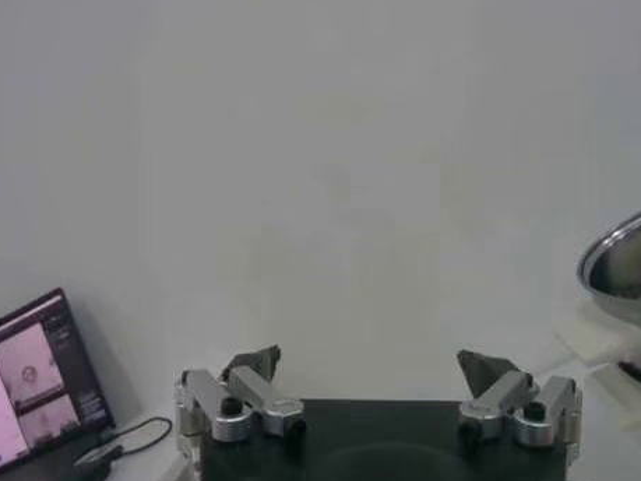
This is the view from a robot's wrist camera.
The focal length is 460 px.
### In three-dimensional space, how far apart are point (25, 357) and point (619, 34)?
1.055 meters.

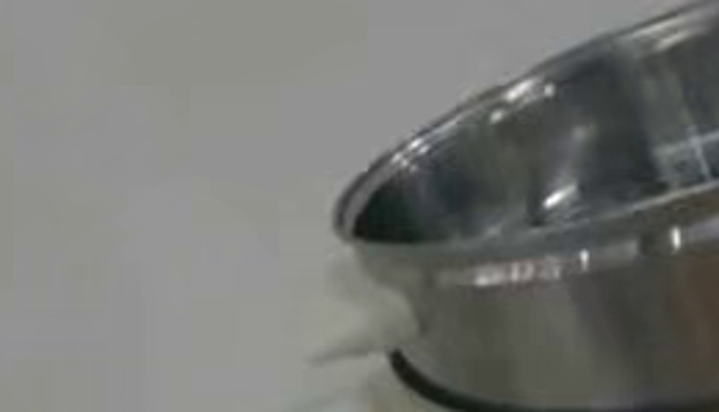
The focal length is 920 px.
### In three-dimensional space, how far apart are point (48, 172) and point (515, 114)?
0.372 meters.

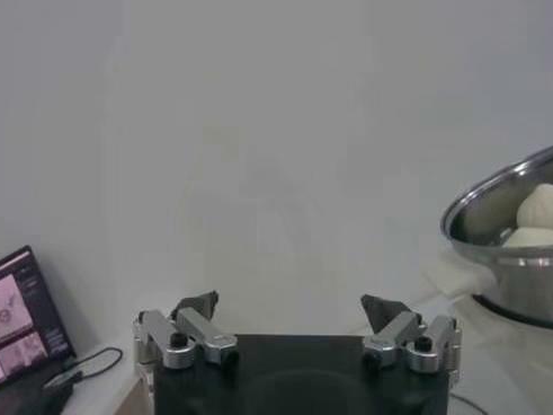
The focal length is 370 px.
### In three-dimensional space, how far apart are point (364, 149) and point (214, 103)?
0.296 meters.

